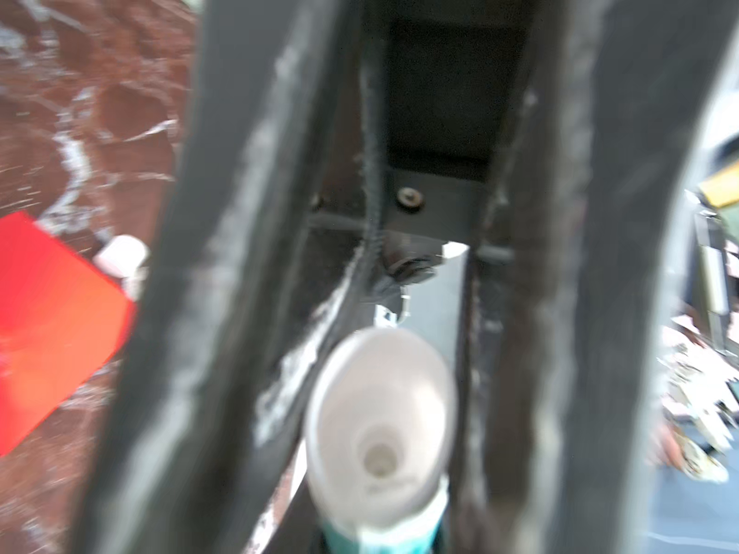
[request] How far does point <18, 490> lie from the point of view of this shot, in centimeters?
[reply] 19.1cm
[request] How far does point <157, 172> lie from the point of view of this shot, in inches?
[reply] 12.3in
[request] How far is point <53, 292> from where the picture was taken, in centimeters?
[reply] 22.9cm
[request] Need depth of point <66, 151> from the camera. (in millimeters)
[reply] 266mm
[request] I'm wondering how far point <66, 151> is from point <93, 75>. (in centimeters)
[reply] 8.9cm
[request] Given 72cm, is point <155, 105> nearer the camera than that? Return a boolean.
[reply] True
